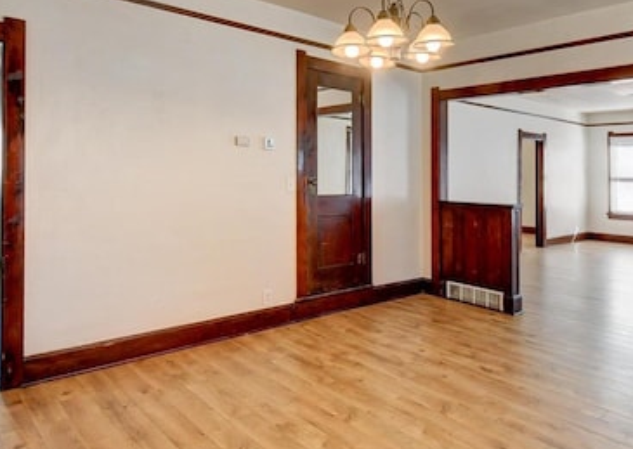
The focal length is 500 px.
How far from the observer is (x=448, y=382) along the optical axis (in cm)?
326

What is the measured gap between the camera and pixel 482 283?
5112 millimetres

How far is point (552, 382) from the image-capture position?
3214 mm

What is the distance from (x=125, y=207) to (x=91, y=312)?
0.75m

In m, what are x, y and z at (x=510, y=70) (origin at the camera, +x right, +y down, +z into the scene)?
(1.95, -1.55, 4.78)

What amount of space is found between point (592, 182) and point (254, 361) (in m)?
9.08

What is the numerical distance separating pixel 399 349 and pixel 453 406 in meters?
0.99

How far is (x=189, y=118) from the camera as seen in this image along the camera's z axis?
3943 mm

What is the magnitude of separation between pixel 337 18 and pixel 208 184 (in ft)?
6.61

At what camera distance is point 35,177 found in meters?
3.35

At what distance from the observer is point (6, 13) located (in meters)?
3.18

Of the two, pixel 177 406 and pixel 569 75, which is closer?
pixel 177 406

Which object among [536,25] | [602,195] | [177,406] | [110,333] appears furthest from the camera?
[602,195]

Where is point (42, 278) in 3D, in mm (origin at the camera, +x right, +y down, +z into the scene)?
(-1732, 328, 3418)

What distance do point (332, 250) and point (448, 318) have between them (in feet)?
4.20

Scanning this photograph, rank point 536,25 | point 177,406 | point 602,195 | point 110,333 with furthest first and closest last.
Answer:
1. point 602,195
2. point 536,25
3. point 110,333
4. point 177,406

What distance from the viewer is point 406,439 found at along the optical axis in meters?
2.59

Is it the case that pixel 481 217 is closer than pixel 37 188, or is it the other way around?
pixel 37 188

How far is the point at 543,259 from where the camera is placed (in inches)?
311

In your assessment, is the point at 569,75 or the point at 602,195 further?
the point at 602,195

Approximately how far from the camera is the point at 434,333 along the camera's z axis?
4.27 meters

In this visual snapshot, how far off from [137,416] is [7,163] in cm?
171

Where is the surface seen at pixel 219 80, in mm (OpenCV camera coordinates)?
(-768, -1174, 4071)
